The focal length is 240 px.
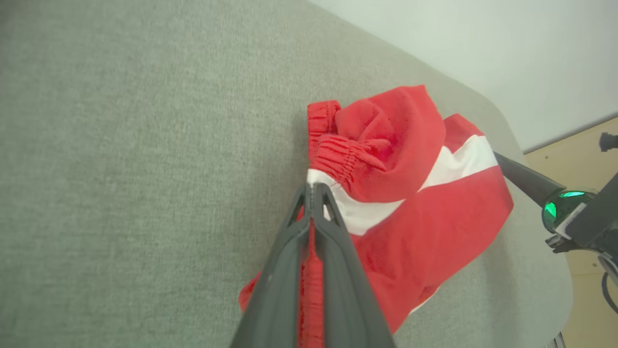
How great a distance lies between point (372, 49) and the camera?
0.323 metres

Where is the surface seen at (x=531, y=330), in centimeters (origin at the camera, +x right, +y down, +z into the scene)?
(29.2, 19.0, 28.7)

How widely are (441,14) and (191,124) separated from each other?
584 millimetres

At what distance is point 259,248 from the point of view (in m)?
0.146

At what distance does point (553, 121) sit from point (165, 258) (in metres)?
1.303

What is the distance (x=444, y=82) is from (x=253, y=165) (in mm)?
413

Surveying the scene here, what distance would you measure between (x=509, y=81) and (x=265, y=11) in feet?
2.577

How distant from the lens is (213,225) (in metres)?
0.137

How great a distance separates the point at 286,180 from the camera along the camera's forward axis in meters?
0.168

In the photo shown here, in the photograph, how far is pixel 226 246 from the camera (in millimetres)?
137

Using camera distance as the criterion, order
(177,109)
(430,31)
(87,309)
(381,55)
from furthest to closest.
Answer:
(430,31), (381,55), (177,109), (87,309)

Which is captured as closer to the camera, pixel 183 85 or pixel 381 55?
pixel 183 85

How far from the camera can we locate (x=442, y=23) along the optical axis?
0.497m

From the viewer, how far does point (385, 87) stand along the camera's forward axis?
285 mm

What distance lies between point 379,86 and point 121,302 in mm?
302

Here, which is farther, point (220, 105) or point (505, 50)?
point (505, 50)

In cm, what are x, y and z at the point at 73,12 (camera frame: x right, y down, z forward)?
(-15.2, -11.2, 13.9)

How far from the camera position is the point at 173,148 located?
0.139 metres

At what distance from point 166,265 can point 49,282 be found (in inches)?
1.91

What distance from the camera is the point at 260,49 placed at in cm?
20.4

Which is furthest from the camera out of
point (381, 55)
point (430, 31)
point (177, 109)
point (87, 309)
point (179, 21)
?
point (430, 31)

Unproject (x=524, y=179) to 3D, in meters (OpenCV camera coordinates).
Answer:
(0.223, -0.006, 0.233)
